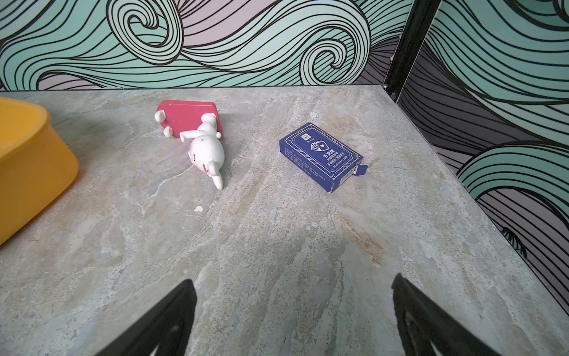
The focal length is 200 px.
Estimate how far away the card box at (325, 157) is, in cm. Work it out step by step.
Actual span: about 9.5 cm
Endpoints: (294, 130), (348, 177)
Span in pixels = sqrt((348 - 294)^2 + (177 - 130)^2) = 72 px
Distance = focal length * actual span / span in pixels = 200 * 9.5 / 72 = 26.4 cm
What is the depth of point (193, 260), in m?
0.18
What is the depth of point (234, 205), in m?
0.22
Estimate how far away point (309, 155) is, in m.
0.25
